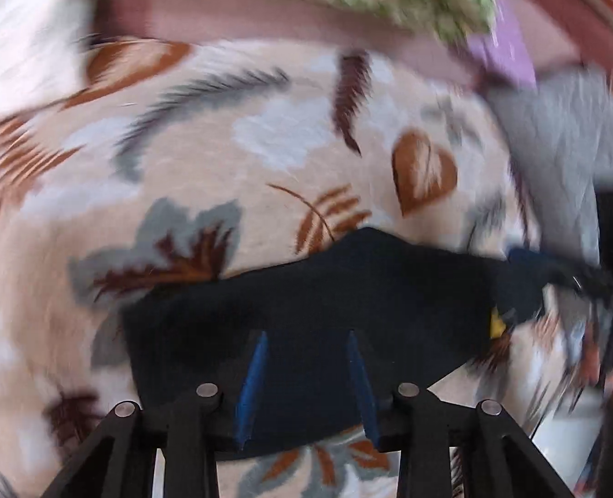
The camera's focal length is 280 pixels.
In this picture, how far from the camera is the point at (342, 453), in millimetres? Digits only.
191
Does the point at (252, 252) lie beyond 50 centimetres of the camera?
Nope.
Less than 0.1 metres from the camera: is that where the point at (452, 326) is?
Nope.
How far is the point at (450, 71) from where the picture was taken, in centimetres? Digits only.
42.6
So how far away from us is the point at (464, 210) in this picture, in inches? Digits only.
13.5
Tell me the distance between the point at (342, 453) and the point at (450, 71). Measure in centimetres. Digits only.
63.3
